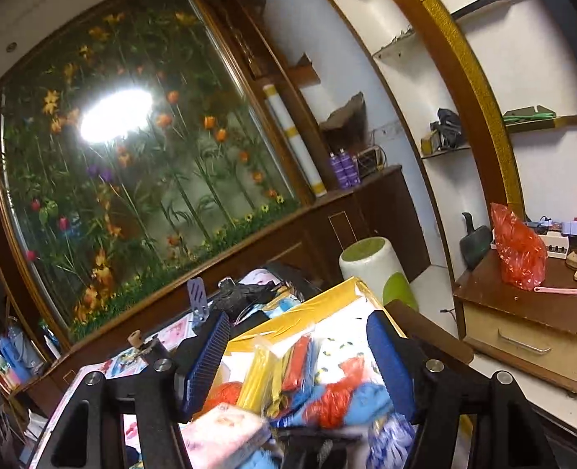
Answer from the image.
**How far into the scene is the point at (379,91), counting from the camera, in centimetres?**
128.7

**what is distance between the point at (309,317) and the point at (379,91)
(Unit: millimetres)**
1453

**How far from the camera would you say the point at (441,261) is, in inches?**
59.2

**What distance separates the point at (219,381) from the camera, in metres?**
0.301

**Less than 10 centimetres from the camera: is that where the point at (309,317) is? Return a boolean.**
False

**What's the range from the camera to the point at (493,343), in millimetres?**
673

